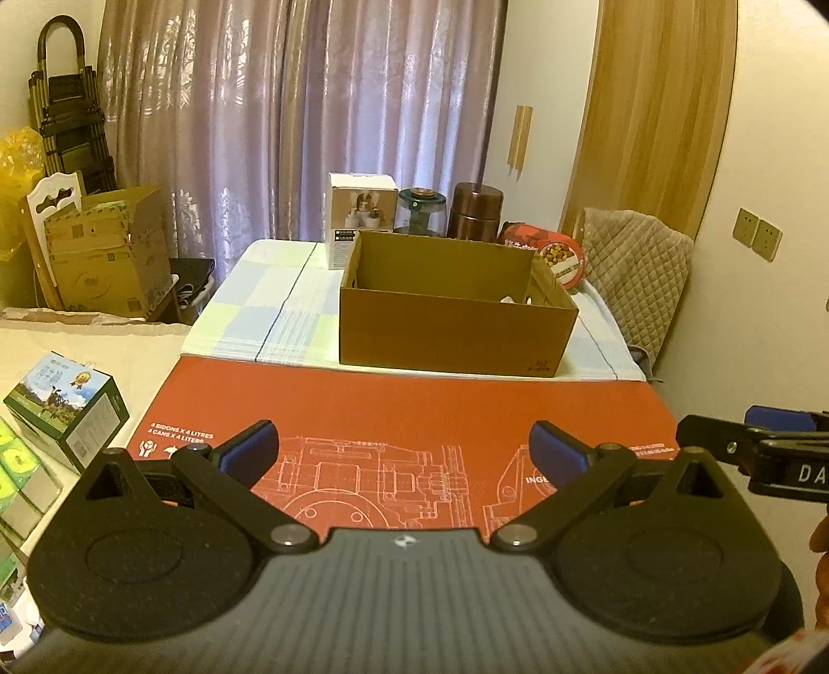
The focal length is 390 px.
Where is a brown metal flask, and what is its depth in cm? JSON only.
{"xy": [475, 210], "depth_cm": 77.3}
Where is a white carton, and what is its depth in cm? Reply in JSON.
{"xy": [360, 218], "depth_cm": 74.7}
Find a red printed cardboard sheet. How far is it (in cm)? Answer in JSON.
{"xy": [415, 405], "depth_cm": 50.7}
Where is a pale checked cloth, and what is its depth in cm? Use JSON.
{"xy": [259, 306], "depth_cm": 65.5}
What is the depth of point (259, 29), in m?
1.163
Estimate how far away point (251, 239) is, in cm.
170.7
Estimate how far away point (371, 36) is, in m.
1.241
